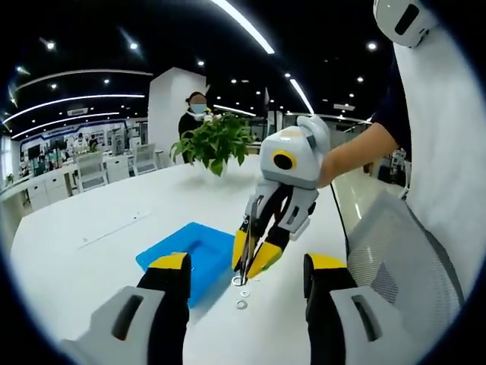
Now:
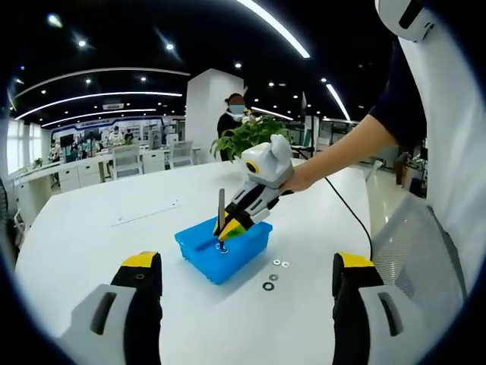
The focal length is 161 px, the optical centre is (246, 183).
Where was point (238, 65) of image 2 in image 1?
[201, 63]
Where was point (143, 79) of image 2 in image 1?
[107, 81]
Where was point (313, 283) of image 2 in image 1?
[289, 294]
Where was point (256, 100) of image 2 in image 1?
[218, 98]
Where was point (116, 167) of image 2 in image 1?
[81, 177]
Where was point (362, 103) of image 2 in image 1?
[326, 97]
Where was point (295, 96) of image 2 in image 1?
[258, 92]
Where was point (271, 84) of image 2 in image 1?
[234, 81]
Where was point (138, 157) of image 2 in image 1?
[102, 165]
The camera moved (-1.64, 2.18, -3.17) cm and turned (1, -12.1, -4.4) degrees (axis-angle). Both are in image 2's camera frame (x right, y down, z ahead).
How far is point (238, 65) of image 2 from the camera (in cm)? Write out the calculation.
In image 1: (201, 63)
Lens distortion: too large to triangulate
Depth by eye ≈ 299.5 cm
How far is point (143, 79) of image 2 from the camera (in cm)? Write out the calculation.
In image 1: (107, 81)
Lens distortion: too large to triangulate
Depth by eye ≈ 305.6 cm
